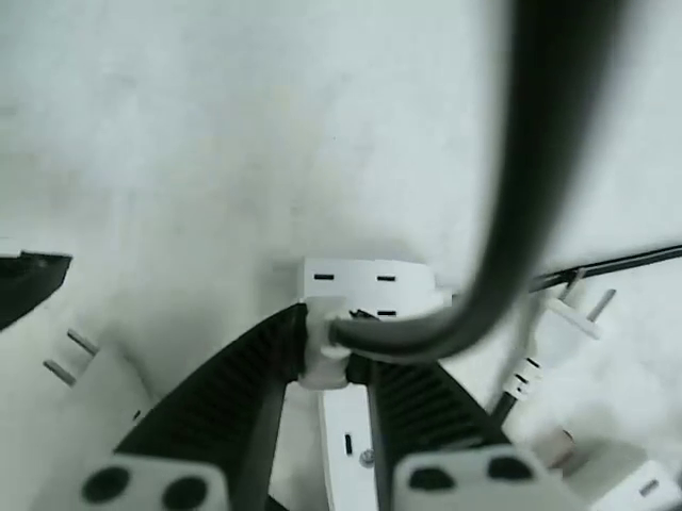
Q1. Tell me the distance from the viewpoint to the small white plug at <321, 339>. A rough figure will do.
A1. 12 centimetres

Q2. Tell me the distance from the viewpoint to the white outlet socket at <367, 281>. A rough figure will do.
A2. 18 centimetres

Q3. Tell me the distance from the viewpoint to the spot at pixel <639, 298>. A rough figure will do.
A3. 19 centimetres

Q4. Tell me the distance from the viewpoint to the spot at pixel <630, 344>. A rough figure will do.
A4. 19 centimetres

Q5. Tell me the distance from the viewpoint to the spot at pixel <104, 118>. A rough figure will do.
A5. 21 centimetres

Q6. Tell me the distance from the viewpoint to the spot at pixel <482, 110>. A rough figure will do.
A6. 22 centimetres

